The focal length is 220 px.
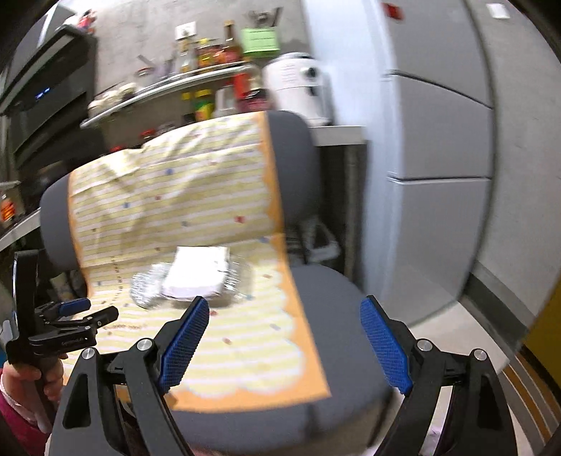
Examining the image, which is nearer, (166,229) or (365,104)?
(166,229)

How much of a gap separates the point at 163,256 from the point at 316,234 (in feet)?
1.791

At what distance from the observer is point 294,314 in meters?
0.344

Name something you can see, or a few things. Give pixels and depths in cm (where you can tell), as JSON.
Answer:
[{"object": "foil wad", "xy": [147, 287], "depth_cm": 40.3}, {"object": "grey fridge", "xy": [442, 140], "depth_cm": 44.6}, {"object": "counter shelf", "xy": [166, 86], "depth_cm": 65.3}, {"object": "dark oven", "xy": [48, 101]}, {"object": "white appliance", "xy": [299, 90], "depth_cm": 65.1}]

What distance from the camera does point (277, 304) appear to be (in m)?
0.377

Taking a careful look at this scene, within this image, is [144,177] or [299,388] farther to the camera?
[144,177]

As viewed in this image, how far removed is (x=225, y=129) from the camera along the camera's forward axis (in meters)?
0.454

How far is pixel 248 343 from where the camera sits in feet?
0.985

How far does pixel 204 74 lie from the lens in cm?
66.3

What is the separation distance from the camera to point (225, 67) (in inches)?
26.40

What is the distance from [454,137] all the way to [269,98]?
600 millimetres

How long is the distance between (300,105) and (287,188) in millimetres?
390

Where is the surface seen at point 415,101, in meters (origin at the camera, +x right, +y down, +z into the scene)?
(0.324, -0.312, 0.396)

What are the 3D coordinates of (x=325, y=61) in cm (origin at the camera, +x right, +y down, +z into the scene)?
(17.2, -65.7, 66.9)

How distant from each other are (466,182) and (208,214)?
75.8cm

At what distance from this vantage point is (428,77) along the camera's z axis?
0.371 meters

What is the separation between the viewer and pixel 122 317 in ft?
1.142
